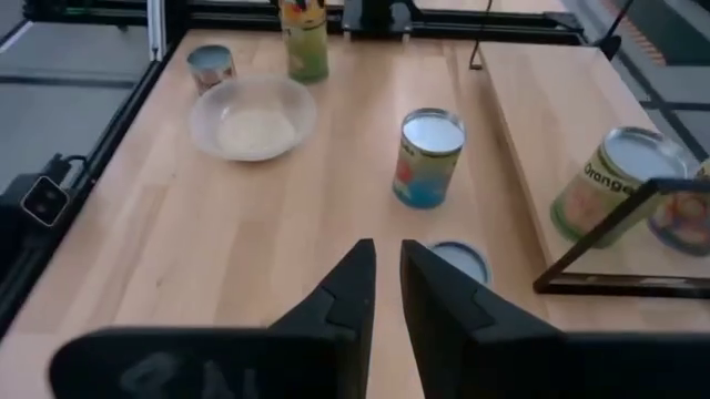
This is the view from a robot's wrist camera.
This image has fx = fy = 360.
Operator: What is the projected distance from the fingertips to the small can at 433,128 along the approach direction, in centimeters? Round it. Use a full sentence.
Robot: Counting only the direction the gripper points, the small can at 433,128 is ahead of the jaw tips by 28 centimeters.
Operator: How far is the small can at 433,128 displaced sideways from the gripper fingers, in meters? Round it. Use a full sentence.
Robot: To be in line with the small can at 433,128, the fingertips should slide 0.07 meters right.
